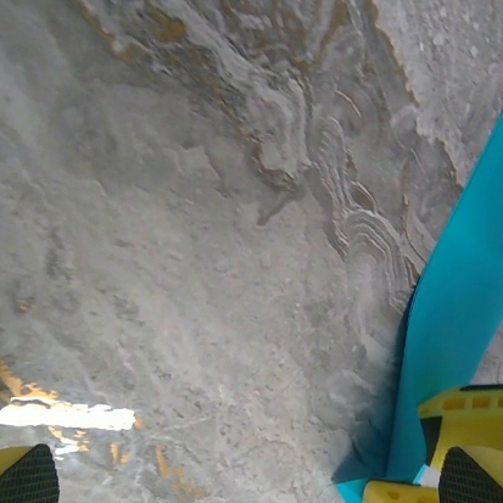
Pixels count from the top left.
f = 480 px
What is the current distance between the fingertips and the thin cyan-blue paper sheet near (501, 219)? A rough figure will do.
0.19 m.
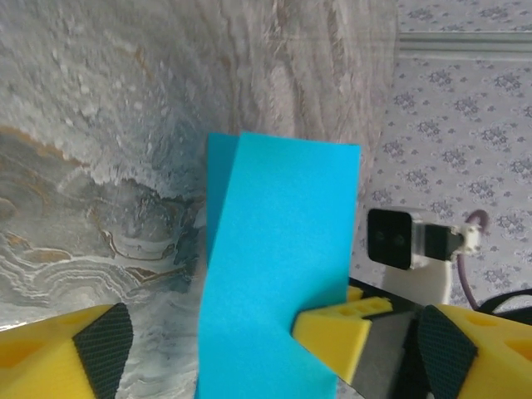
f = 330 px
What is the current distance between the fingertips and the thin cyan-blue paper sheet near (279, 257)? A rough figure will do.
0.06 m.
